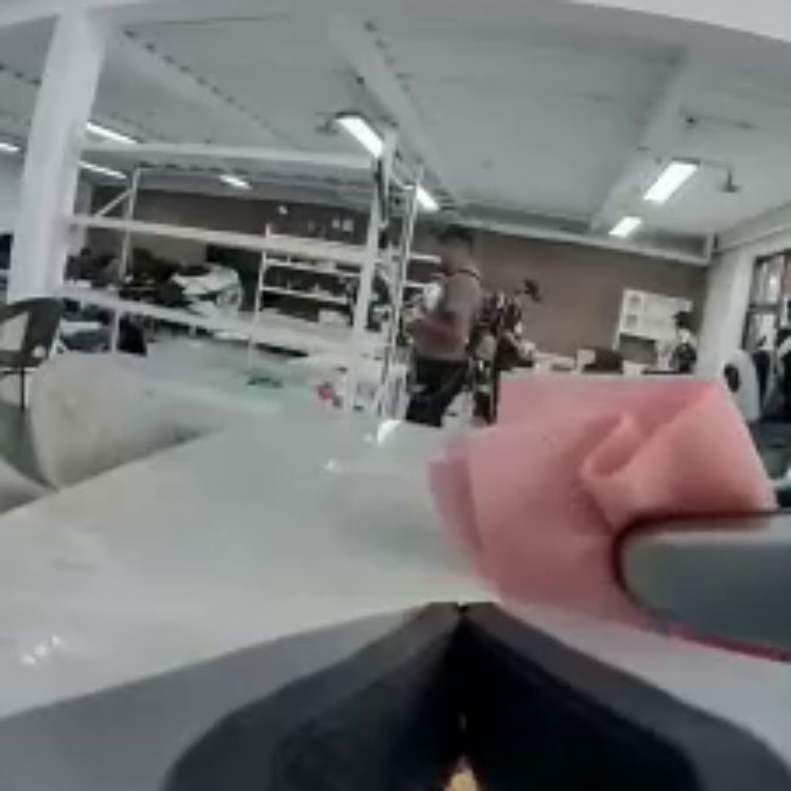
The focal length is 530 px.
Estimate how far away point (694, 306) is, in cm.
465.3
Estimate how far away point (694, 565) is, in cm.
11.9
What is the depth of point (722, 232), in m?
4.71
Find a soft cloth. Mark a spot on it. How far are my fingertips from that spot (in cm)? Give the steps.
Where the fingertips would meet: at (485, 589), depth ≈ 11.0 cm
Soft cloth: at (579, 463), depth ≈ 14.3 cm
Ahead = object depth − fingertip depth = 14.3 − 11.0 = 3.3 cm
Right of the fingertips ≈ 2.8 cm
Down from the fingertips ≈ -2.1 cm
Total distance = √(ahead² + right² + down²) = √(3.3² + 2.8² + (-2.1)²) = 4.8 cm
